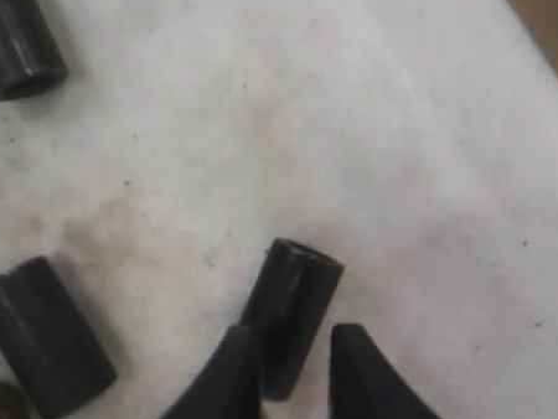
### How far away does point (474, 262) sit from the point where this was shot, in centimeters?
15.0

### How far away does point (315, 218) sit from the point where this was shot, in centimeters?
14.8

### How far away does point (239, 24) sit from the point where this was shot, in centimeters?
14.5

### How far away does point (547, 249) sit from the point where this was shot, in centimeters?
15.0

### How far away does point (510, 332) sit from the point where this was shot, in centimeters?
15.1

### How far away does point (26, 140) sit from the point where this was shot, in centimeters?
14.5

